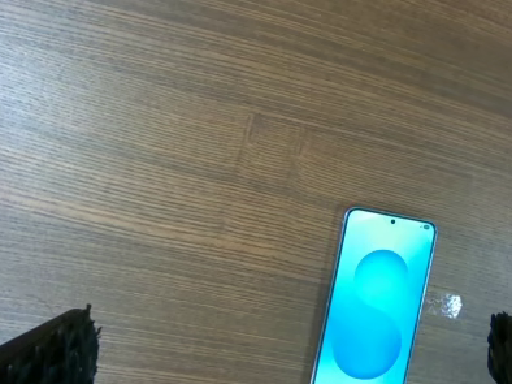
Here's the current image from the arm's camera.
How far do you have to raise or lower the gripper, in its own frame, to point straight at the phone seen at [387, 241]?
The gripper should go 96mm down.
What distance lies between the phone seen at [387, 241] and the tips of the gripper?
It measures 215mm.
